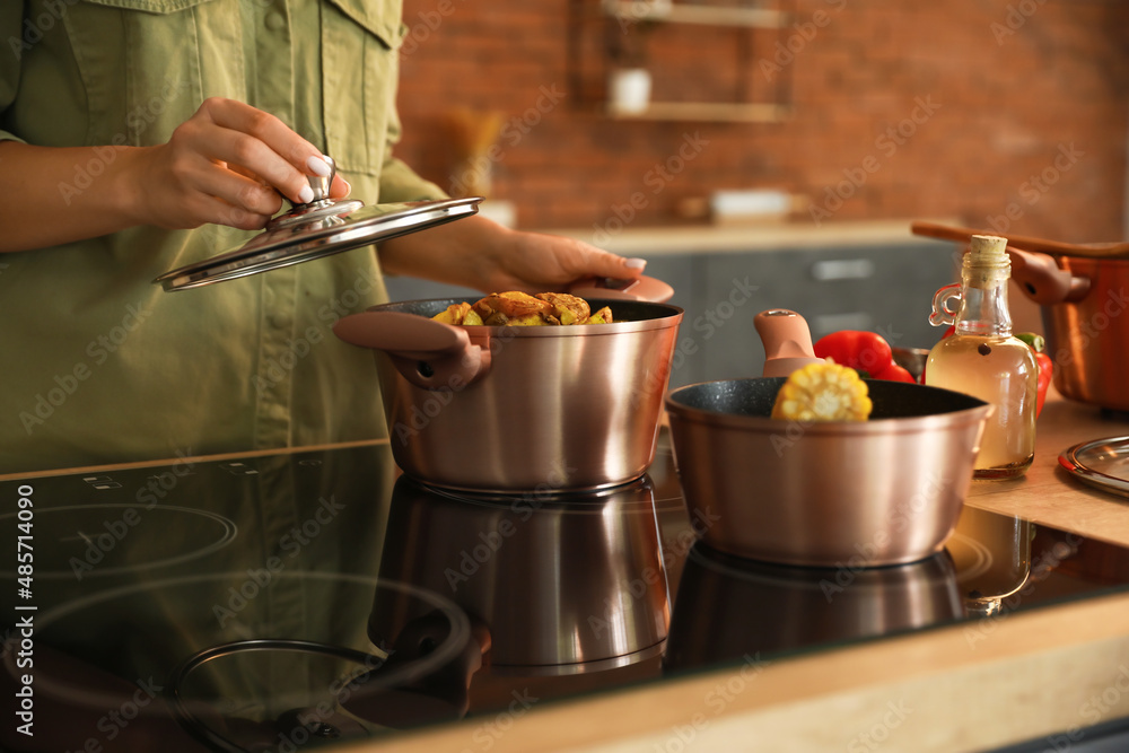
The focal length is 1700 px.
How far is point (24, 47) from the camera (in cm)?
148.0
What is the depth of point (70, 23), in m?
1.47
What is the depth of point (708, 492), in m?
1.08
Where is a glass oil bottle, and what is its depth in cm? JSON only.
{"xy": [987, 359], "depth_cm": 123.4}
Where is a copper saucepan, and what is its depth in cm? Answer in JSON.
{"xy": [519, 395], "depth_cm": 117.6}
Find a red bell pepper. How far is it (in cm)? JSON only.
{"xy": [861, 355], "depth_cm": 138.9}
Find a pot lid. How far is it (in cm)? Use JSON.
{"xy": [318, 235], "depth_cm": 107.7}
